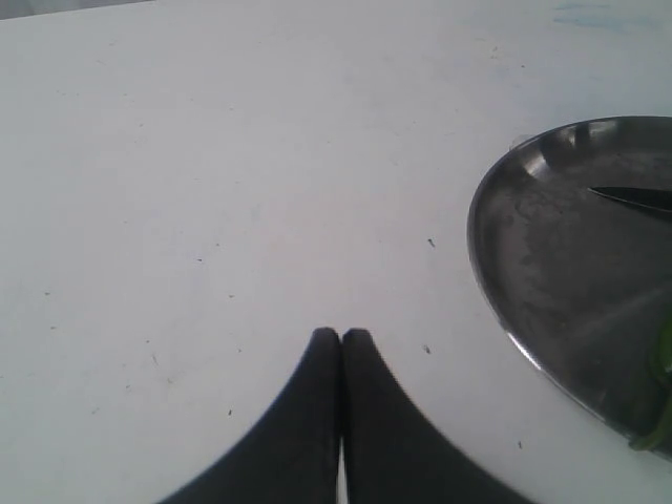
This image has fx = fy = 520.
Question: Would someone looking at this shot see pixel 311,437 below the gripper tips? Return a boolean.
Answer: True.

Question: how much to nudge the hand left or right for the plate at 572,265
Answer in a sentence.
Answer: The lateral offset of the plate at 572,265 from the gripper fingertips is 130 mm to the right.

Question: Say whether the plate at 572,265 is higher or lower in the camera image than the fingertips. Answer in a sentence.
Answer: In the camera image, the plate at 572,265 appears higher than the fingertips.

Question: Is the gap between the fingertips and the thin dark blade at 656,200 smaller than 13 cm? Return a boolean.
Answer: false

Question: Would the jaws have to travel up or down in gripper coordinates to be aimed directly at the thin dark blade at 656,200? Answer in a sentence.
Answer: In gripper coordinates, the vertical direction toward the thin dark blade at 656,200 is down.

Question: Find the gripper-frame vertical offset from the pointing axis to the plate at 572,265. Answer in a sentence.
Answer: For the arm to point straight at the plate at 572,265, its up/down shift in the tool frame is 48 mm down.

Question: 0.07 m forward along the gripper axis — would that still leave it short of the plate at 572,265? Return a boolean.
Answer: true

